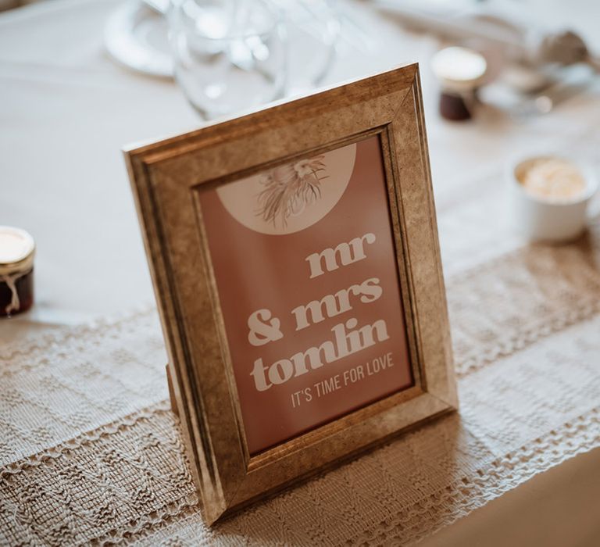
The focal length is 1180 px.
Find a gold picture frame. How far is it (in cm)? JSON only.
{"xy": [203, 299], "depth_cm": 66.5}
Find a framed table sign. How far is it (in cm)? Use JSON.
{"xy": [298, 284], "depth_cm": 70.3}
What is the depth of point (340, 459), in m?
0.74
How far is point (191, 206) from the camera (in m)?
0.65
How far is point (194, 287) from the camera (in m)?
0.66
